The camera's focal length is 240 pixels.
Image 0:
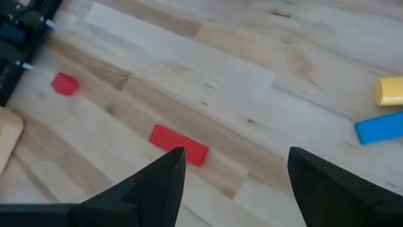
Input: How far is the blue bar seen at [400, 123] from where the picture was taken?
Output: 23.3 cm from the camera.
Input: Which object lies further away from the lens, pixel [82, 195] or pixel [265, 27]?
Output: Pixel [82, 195] sits farther back.
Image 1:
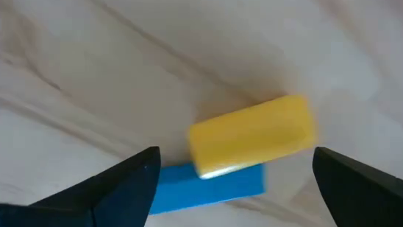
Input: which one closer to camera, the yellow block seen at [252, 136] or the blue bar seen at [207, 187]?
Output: Should be the yellow block.
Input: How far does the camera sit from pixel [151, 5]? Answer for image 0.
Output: Pixel [151, 5] sits about 44.6 cm away.
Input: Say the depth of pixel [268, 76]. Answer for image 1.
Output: 13.0 cm from the camera.
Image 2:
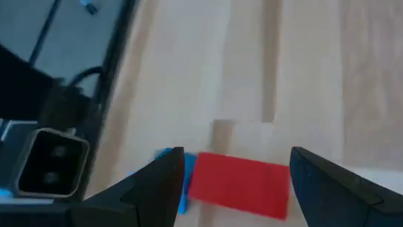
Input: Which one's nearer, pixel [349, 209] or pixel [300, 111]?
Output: Pixel [349, 209], I think.
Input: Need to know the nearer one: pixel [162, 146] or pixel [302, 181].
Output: Going with pixel [302, 181].
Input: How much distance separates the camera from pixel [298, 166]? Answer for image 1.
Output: About 15.6 cm.
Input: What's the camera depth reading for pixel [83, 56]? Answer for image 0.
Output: The depth is 49.4 cm.
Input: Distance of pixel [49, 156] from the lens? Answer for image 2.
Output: The depth is 17.6 cm.
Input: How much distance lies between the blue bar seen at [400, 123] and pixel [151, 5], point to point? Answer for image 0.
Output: Looks like 42.4 cm.
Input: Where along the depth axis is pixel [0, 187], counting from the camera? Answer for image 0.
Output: Roughly 51.3 cm.
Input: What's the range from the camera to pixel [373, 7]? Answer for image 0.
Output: About 28.2 cm from the camera.
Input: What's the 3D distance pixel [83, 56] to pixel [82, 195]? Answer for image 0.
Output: The distance is about 26.9 cm.
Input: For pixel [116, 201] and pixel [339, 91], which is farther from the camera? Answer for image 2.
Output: Pixel [339, 91], it's more distant.
